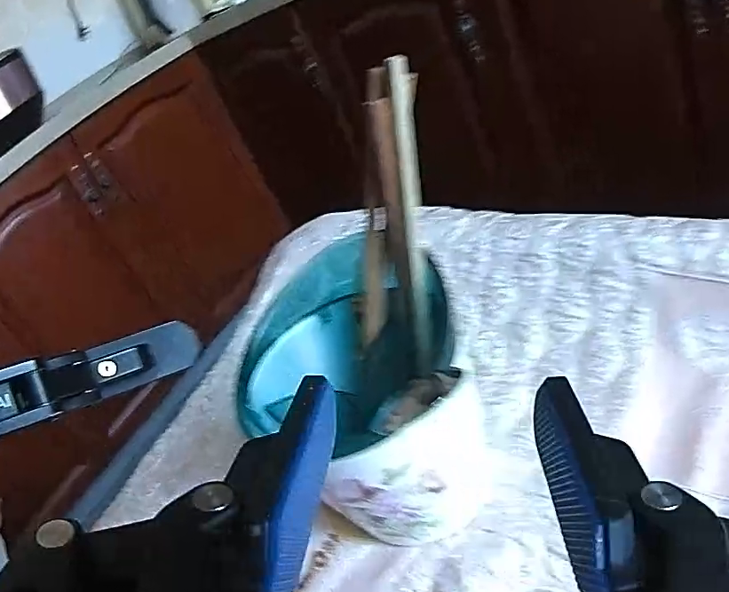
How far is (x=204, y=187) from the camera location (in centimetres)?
136.8

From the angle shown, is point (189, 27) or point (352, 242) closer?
point (352, 242)

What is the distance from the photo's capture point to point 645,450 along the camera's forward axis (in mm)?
265

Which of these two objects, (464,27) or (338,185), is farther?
(338,185)

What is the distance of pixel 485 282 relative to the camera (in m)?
0.393

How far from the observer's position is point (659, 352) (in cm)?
29.7

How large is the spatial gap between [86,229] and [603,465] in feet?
4.176

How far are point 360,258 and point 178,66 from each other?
1.230 meters

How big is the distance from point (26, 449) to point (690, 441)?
1325mm

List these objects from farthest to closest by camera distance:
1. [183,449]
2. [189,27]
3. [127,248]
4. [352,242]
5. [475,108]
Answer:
[189,27]
[127,248]
[475,108]
[183,449]
[352,242]

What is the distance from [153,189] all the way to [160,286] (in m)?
0.238

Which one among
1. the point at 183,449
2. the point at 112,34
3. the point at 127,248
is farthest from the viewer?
the point at 112,34

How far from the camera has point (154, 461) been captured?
0.441 metres

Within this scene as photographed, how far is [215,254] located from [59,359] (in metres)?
1.306

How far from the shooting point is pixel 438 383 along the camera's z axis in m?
0.224

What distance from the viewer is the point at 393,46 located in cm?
98.3

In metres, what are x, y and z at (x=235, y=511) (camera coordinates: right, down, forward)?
(-0.021, 0.035, 0.082)

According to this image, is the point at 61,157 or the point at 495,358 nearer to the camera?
the point at 495,358

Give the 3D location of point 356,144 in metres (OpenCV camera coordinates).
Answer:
(-0.022, -0.345, 1.219)

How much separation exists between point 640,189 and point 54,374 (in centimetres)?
98.0

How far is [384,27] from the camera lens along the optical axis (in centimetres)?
96.1

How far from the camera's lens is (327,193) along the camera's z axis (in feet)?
4.594

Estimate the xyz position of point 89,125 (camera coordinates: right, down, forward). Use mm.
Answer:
(-651, -379, 1117)
